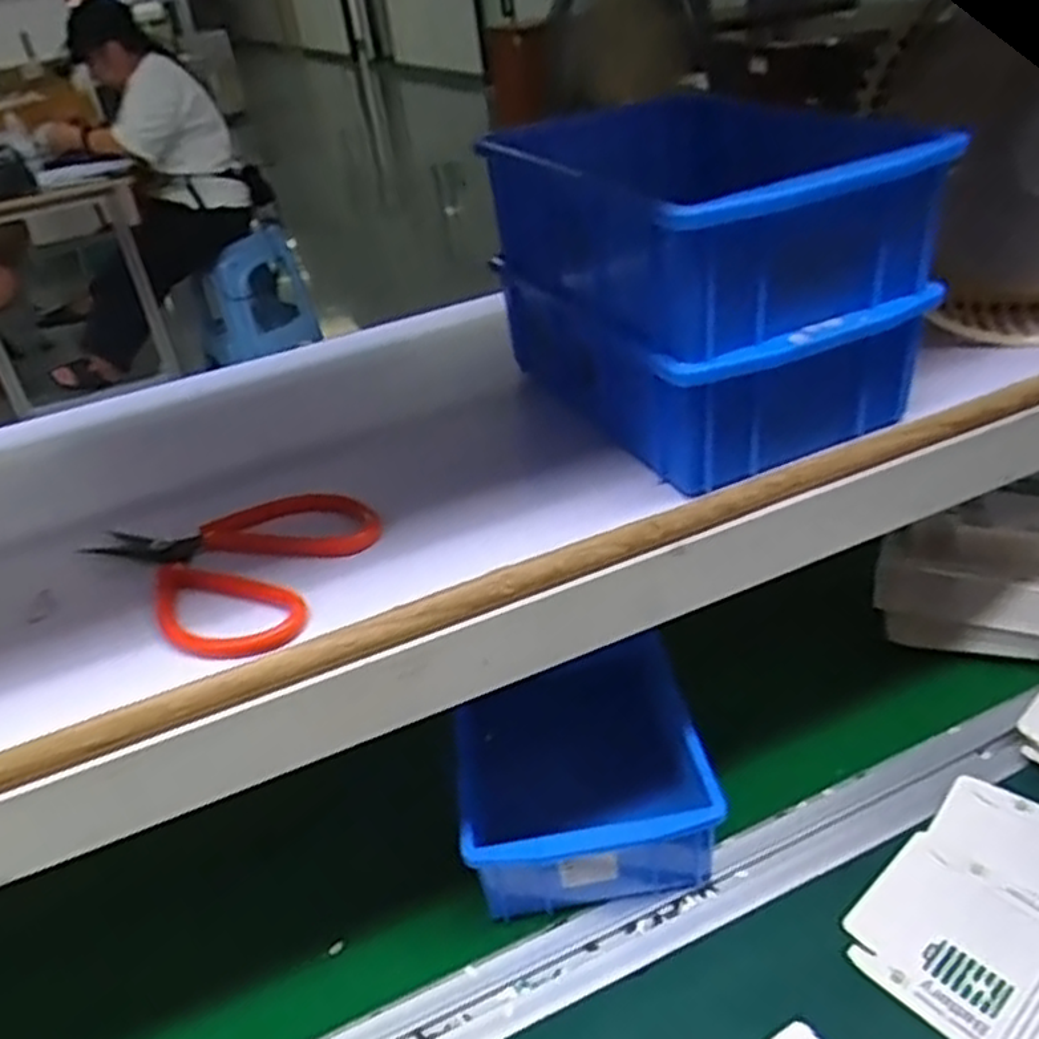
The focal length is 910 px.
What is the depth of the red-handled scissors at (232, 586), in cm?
38.9
